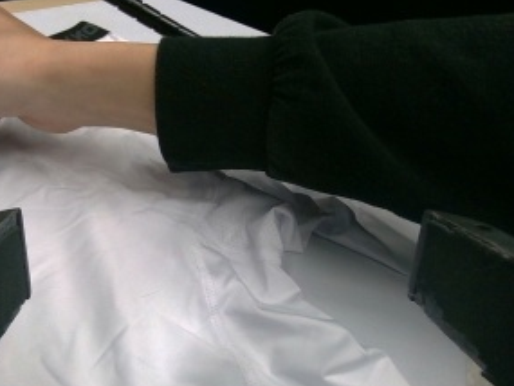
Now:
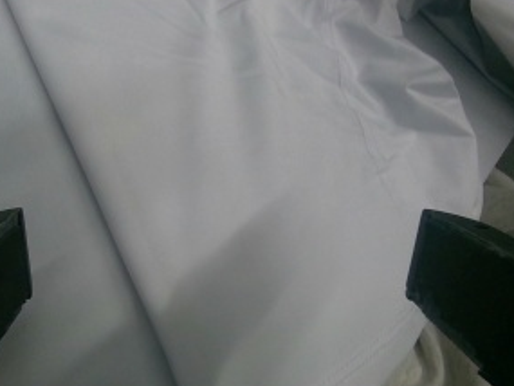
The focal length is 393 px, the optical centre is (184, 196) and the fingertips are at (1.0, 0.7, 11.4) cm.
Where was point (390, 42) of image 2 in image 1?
[287, 321]
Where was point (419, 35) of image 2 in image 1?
[322, 253]
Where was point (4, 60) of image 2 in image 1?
out of view
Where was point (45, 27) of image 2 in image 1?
out of view
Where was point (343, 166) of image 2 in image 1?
out of view
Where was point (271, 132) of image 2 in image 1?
out of view
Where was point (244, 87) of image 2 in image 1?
out of view
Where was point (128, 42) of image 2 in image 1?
out of view
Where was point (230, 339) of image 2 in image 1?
out of view
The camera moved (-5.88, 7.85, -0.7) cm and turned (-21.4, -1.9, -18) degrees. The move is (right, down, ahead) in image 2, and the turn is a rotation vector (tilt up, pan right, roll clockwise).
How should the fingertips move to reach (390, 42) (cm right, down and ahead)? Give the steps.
Match in image 1: (287, 321)
Lens distortion: small
Corrected for the turn = (287, 321) rotated by (21.4, 1.9, 18) degrees = (275, 199)
Disparity in y = 199 - 42 = 157 px
Pixels from centre = 199 - 196 = 3 px
Depth = (focal length * move down - pixels from centre * move ahead) / disparity = (393 * 7.85 - 3 * (-0.7)) / 157 = (3085.05 - (-2.1)) / 157 = 3087.15 / 157 = 19.7 cm
Right of the camera: about 10.5 cm
Down from the camera: about -7.8 cm
From the fingertips = (right, down, depth) - fingertips = (10.5, -7.8, 19.7) - (1.0, 0.7, 11.4) = (9.5, -8.5, 8.3) cm
Between the fingers? no
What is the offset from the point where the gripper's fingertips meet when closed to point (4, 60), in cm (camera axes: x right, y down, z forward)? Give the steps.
Match in image 1: out of view, so can't triangulate
Depth by eye: about 12.9 cm
Right of the camera = (x - centre x) * depth / focal length = (4 - 184) * 12.9 / 393 = -5.9 cm
Down from the camera = (y - centre y) * depth / focal length = (60 - 196) * 12.9 / 393 = -4.5 cm
From the fingertips = (right, down, depth) - fingertips = (-5.9, -4.5, 12.9) - (1.0, 0.7, 11.4) = (-6.9, -5.2, 1.5) cm
Between the fingers? no
